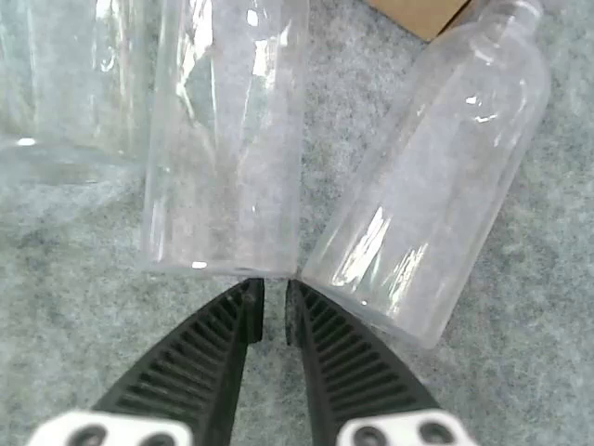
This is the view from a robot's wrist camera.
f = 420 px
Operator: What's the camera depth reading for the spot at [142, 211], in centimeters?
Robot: 13.8 cm.
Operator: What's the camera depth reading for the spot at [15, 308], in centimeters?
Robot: 13.0 cm.
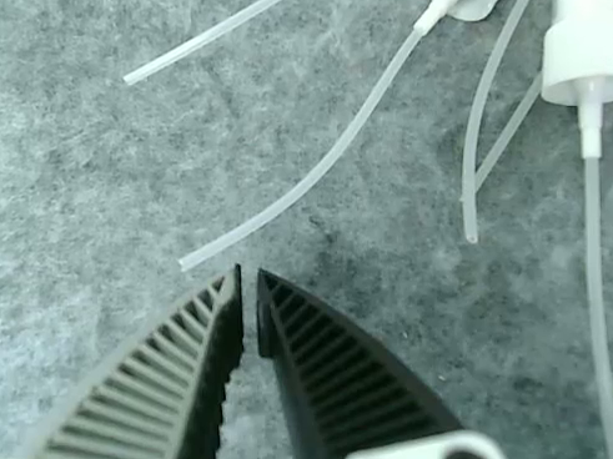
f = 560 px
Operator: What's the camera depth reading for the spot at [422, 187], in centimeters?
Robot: 16.7 cm.
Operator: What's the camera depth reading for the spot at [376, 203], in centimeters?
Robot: 16.7 cm.
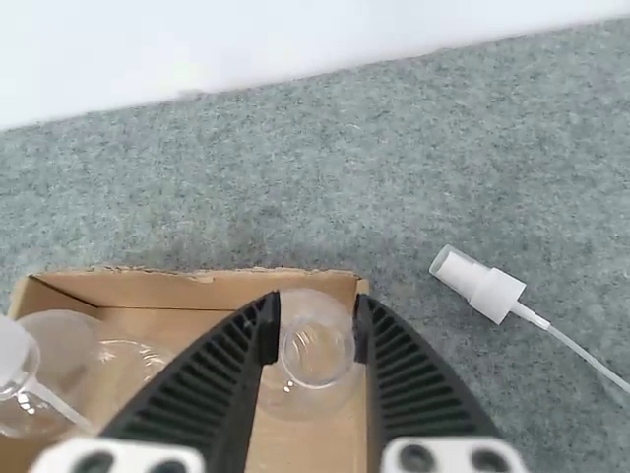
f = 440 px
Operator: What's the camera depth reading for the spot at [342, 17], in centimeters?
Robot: 31.8 cm.
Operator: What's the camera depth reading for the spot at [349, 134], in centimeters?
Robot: 32.2 cm.
